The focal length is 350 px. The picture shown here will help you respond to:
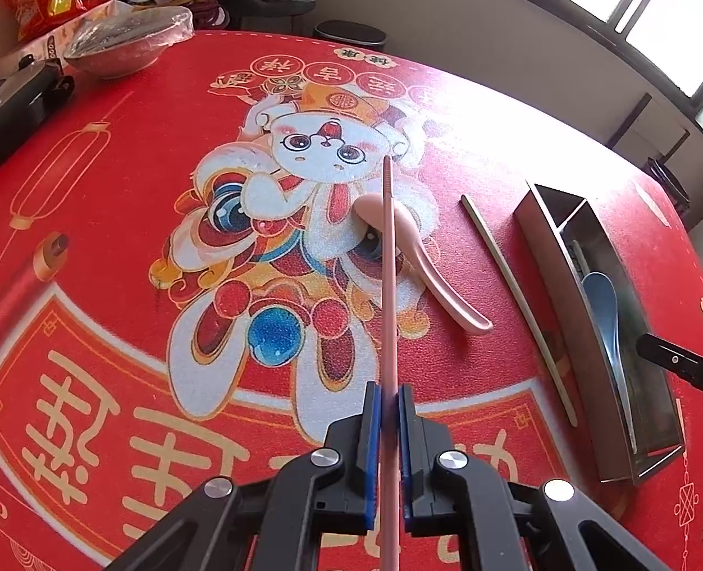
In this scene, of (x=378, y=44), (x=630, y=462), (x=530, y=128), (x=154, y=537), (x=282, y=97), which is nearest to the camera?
(x=154, y=537)

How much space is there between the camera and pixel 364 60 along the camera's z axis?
448 millimetres

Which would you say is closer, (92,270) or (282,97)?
(92,270)

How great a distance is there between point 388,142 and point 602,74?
1281mm

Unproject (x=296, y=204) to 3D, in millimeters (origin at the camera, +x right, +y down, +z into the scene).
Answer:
(-44, -64, 265)

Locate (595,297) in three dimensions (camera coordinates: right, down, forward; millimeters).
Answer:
(207, 8, 242)

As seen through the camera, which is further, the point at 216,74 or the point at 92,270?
the point at 216,74

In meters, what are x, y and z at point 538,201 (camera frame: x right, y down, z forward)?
(0.165, -0.077, 0.271)

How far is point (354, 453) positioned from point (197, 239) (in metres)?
0.201

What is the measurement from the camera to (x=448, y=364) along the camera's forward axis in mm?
217

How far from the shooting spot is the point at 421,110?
1.282ft

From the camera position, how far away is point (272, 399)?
18.6cm

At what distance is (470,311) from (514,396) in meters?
0.069

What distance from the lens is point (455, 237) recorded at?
28.0cm

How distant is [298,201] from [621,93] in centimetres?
149.1

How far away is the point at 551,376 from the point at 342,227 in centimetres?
19.8

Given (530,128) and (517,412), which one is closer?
(517,412)

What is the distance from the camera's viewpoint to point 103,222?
0.223 meters

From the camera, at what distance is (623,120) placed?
1024 millimetres

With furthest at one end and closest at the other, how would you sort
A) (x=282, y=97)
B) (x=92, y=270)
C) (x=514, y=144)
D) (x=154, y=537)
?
(x=514, y=144) → (x=282, y=97) → (x=92, y=270) → (x=154, y=537)

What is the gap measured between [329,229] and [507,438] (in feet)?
0.642

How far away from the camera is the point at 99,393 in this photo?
162 mm

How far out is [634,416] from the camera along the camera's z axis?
0.215m
